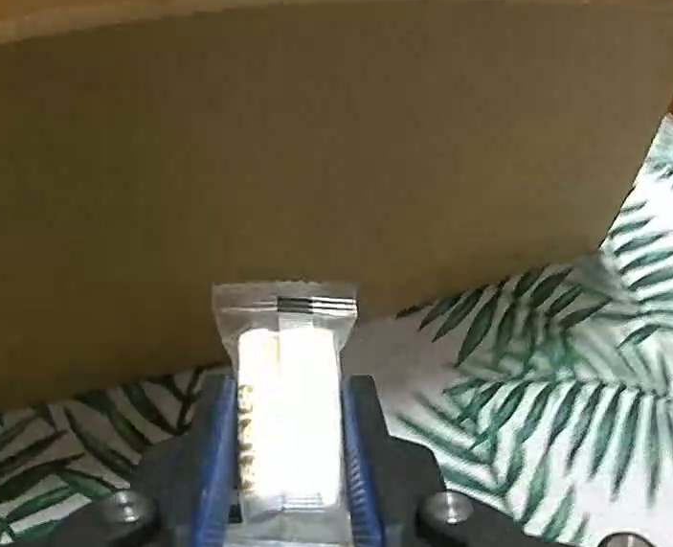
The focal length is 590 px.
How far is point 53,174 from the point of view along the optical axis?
0.111m

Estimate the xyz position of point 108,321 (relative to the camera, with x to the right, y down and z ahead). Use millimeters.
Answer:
(-62, 14, 152)

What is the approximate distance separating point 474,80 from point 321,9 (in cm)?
5.4

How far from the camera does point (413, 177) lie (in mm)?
162

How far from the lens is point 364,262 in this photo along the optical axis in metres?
0.184

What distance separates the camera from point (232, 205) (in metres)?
0.141

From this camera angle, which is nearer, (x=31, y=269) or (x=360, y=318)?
(x=31, y=269)

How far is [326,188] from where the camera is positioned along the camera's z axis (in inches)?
5.93

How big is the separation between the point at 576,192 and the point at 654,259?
0.081 m

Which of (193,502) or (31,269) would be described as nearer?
(193,502)

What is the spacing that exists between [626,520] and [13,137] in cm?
20.2

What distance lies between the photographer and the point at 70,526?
72mm

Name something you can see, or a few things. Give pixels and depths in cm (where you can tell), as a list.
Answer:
- clear wrapper (287, 422)
- open cardboard box (155, 173): 12.3 cm

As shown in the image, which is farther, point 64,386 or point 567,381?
point 567,381

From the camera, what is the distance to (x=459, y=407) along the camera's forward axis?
0.626 ft

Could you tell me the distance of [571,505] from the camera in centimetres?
16.8

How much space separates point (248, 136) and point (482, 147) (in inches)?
2.94

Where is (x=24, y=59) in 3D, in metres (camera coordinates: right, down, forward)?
(-0.055, -0.037, 0.088)
